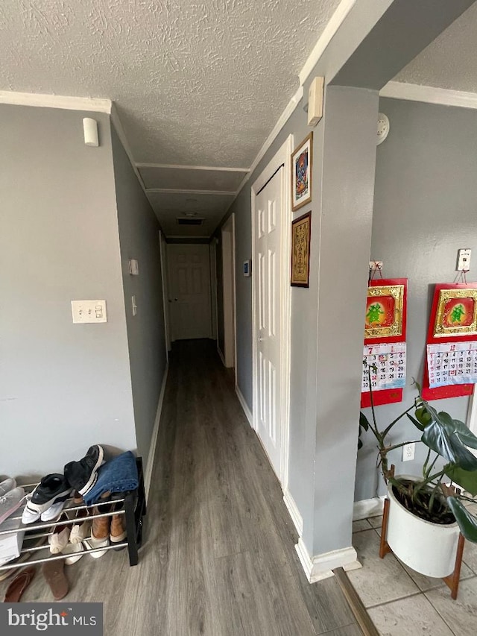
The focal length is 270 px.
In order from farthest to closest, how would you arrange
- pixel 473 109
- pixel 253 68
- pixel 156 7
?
1. pixel 473 109
2. pixel 253 68
3. pixel 156 7

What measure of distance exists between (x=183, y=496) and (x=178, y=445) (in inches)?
21.1

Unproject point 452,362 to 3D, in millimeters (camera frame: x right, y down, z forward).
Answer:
(1143, 238, 1419)

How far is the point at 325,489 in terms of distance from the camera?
45.9 inches

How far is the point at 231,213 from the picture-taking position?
301 centimetres

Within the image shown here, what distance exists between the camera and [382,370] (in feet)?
4.42

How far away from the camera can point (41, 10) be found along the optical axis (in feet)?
2.64

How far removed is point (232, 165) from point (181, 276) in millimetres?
3540

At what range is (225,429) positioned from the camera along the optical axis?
95.6 inches

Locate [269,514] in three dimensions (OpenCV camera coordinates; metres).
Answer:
(0.18, 1.14, 1.55)

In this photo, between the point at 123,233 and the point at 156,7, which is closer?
the point at 156,7

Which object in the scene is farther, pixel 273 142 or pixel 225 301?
pixel 225 301

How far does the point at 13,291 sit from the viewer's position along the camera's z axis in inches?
51.1

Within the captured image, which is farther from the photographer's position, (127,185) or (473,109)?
(127,185)

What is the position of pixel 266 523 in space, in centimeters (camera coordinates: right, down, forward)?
(16, 115, 149)

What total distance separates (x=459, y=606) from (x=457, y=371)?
99 cm

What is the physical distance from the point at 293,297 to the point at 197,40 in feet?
3.51

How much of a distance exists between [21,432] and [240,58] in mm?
1984

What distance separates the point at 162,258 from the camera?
4.00m

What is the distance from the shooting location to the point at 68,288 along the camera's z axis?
1.33 m

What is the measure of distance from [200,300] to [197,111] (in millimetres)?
4301

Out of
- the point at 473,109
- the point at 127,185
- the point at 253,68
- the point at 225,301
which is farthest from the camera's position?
the point at 225,301

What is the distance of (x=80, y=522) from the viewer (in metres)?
1.35
